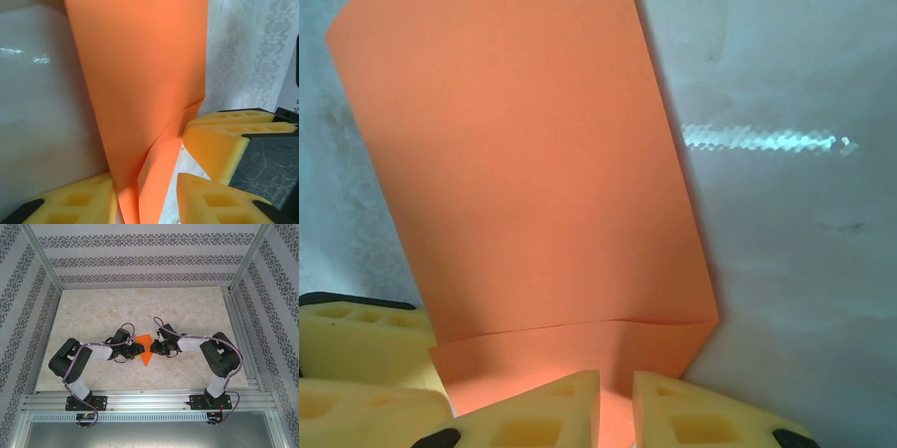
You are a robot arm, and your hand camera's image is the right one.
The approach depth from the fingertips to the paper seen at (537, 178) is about 0.02 m.
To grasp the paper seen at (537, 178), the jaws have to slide left.
